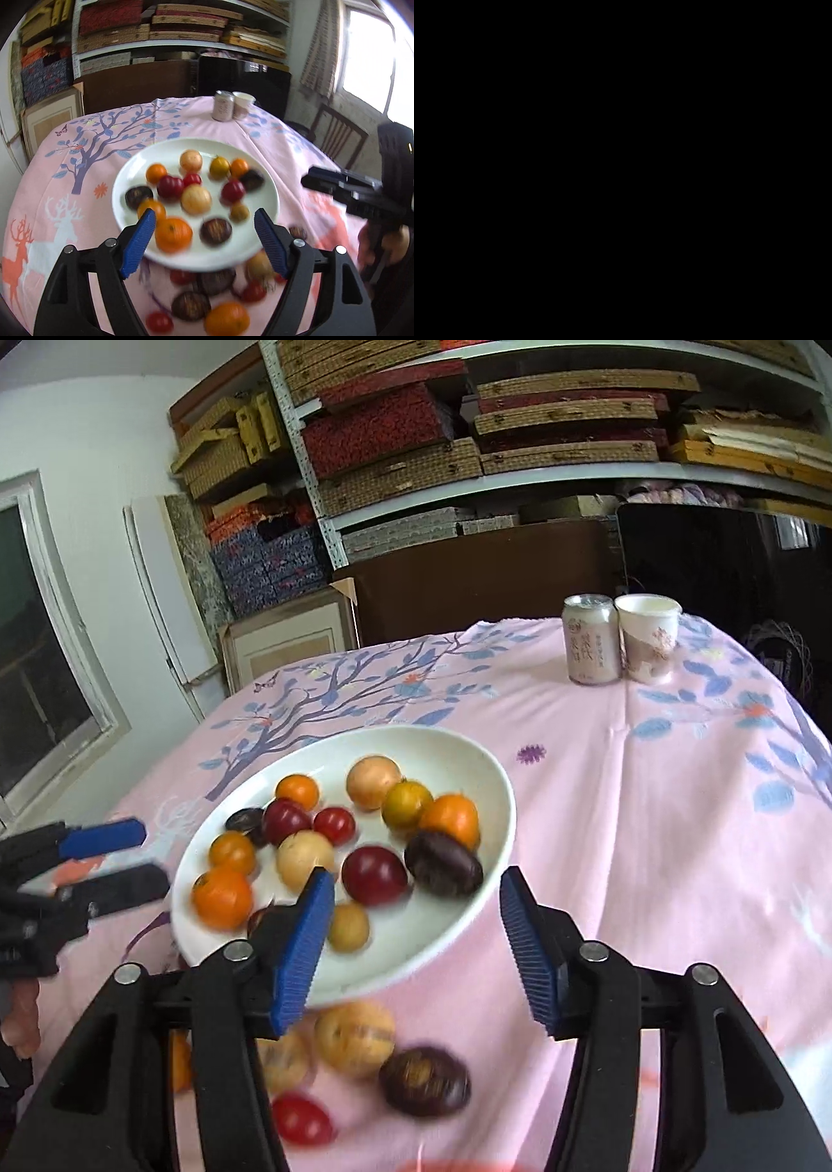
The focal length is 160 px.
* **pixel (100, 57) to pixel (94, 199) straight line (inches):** 44.7
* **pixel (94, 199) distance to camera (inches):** 9.0
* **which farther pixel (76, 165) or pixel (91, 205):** pixel (76, 165)
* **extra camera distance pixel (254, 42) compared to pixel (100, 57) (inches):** 9.6
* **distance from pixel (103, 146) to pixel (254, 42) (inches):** 54.4
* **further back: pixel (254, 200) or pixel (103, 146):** pixel (103, 146)
